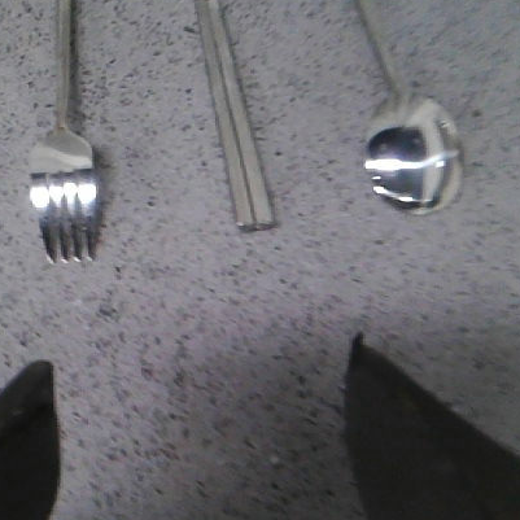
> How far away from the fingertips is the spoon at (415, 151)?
about 0.173 metres
